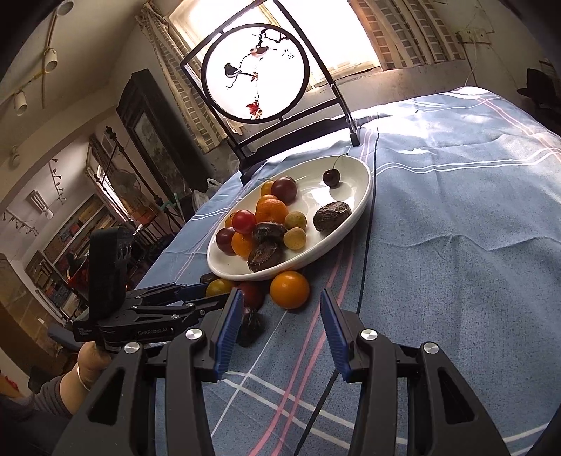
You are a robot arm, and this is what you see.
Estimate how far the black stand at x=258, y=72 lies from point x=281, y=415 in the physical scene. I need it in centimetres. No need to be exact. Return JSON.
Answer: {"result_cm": 65}
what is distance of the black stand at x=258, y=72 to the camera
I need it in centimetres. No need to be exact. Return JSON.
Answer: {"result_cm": 44}
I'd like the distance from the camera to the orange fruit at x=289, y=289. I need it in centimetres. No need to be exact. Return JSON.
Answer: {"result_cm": 18}
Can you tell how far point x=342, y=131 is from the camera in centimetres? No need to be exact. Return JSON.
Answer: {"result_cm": 56}
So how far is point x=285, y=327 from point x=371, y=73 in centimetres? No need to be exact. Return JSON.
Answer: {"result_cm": 121}
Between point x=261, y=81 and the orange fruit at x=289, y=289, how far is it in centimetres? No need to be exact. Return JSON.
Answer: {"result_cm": 53}
